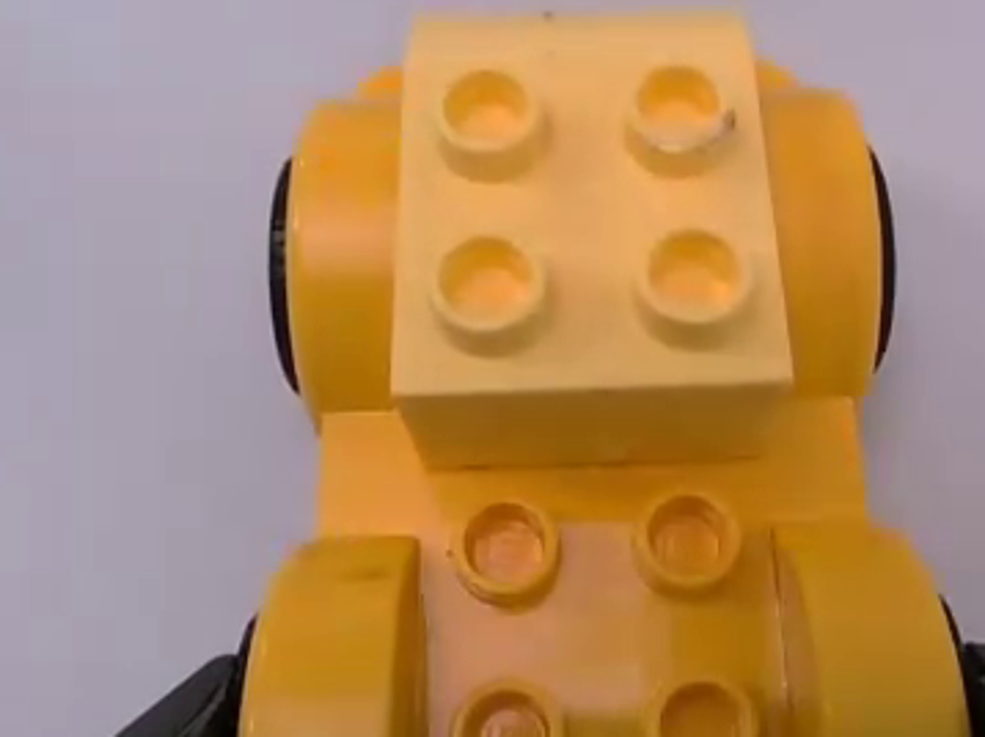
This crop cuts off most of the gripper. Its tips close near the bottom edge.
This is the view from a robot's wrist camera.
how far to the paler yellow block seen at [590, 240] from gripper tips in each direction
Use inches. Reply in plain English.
0.1 inches left, 1.6 inches up and 0.5 inches forward in the gripper frame.
